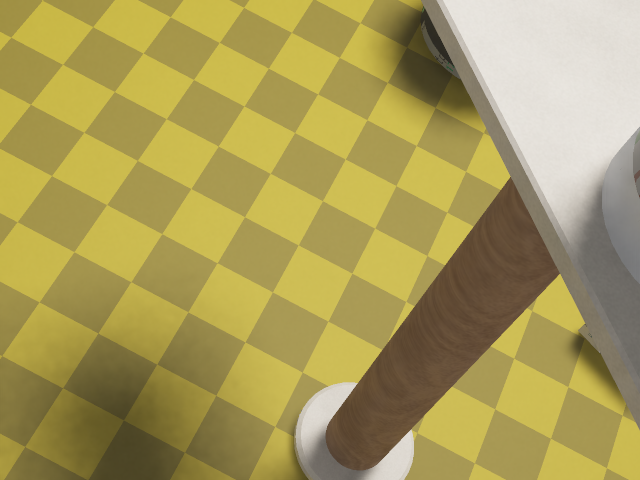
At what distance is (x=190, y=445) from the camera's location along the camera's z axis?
47.9 centimetres

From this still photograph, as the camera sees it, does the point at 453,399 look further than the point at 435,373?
Yes

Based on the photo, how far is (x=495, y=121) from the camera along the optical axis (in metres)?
0.252

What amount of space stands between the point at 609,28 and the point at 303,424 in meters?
0.269

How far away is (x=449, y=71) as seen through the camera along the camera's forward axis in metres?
0.616

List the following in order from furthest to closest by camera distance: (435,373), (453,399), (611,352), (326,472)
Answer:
1. (453,399)
2. (326,472)
3. (435,373)
4. (611,352)

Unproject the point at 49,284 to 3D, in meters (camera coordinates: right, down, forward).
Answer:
(-0.128, 0.021, 0.500)

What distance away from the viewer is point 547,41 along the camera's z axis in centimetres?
26.6

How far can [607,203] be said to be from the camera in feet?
0.794

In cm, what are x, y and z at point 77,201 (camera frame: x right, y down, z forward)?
(-12.0, -1.9, 52.5)

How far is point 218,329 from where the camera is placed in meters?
0.510

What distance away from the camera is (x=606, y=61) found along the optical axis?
267 millimetres

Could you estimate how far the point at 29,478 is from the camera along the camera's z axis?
456mm

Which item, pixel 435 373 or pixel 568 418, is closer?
pixel 435 373

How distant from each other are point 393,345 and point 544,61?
0.163 m

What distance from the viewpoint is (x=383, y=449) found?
45.9 cm

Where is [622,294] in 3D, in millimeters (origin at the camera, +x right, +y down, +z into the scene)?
(67, 12, 234)

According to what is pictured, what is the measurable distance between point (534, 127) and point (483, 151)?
354 millimetres

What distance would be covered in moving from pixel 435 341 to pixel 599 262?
0.135 metres

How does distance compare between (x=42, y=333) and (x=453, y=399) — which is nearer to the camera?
(x=42, y=333)

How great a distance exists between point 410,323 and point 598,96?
5.56 inches

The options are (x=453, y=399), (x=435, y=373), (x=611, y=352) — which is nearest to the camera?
(x=611, y=352)

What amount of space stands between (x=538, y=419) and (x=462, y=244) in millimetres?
218
